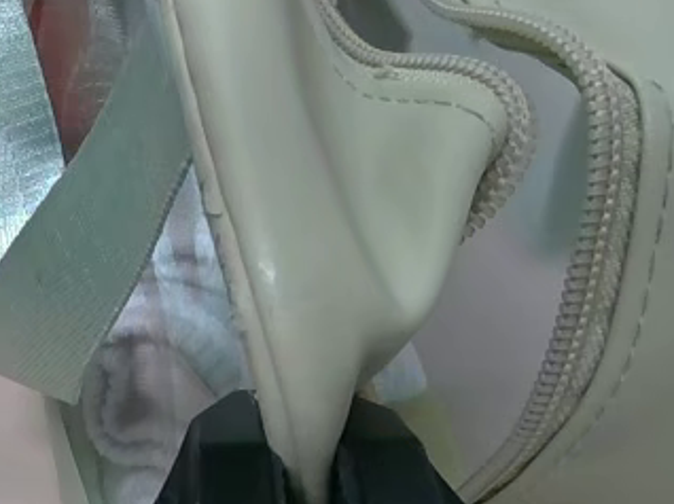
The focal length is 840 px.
(1) Would you say pixel (28, 81) sits under 340 millimetres away from the camera?
Solution: Yes
(2) Find the depth of pixel (378, 409). Tell me briefly.
Solution: 83 millimetres from the camera.
(3) Depth to pixel (20, 111), please. Answer in a sentence.
Solution: I'd estimate 176 millimetres.
